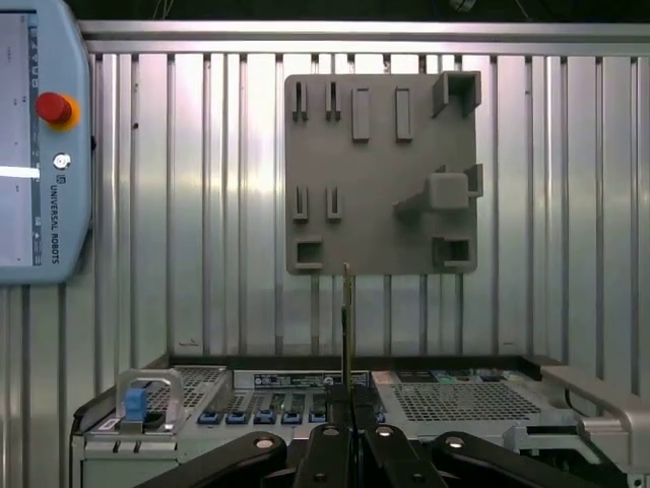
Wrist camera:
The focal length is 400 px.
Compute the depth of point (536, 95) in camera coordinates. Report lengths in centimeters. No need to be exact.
45
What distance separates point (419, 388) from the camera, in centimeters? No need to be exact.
37
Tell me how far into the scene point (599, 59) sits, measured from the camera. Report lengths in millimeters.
451
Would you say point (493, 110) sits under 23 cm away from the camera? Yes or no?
no
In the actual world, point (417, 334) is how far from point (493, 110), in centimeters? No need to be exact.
26
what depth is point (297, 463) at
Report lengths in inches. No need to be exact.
4
